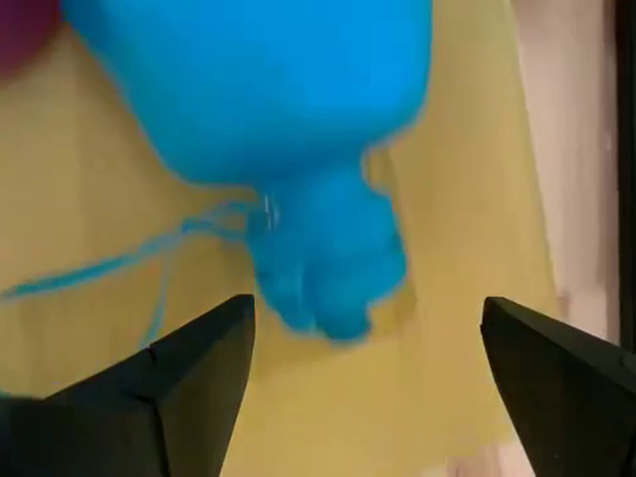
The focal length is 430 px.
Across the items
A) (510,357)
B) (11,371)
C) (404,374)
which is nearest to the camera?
(510,357)

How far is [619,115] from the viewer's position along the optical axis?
20.0 centimetres

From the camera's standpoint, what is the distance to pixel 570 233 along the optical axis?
0.644ft

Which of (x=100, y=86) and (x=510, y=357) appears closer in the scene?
(x=510, y=357)

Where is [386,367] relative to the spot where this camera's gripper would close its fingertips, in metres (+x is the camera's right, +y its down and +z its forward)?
(0.015, 0.034, 0.067)

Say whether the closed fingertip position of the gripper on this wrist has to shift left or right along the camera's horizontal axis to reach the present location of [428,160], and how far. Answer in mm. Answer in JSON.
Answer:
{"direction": "right", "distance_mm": 32}

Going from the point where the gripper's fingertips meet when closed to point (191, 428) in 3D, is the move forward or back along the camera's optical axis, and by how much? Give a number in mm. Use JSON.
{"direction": "back", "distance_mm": 38}

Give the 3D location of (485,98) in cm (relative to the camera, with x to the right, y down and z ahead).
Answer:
(7.2, -6.0, 18.3)

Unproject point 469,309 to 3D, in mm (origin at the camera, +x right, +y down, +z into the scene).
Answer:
(65, 31, 184)

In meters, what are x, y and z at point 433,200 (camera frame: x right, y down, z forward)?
(0.048, -0.016, 0.178)

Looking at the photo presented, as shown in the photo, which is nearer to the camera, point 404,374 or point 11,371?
point 11,371

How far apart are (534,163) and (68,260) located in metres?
0.190

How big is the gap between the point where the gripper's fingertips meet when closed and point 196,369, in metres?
0.050

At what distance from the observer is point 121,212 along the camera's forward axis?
149mm

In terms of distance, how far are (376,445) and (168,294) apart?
0.103 metres

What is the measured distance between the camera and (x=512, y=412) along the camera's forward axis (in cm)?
9.2

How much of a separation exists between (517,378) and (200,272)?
10.9 cm

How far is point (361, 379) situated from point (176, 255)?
87 mm

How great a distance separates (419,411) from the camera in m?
0.180

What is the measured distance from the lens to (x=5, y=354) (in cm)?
14.2

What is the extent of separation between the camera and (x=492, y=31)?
0.598 feet

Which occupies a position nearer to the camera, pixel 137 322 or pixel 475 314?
pixel 137 322

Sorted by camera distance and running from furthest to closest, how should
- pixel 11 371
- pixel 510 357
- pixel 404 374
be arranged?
pixel 404 374, pixel 11 371, pixel 510 357

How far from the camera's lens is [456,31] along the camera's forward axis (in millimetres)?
178

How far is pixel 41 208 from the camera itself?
0.143 metres

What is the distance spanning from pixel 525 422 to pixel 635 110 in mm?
177

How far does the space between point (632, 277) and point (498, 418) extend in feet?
0.305
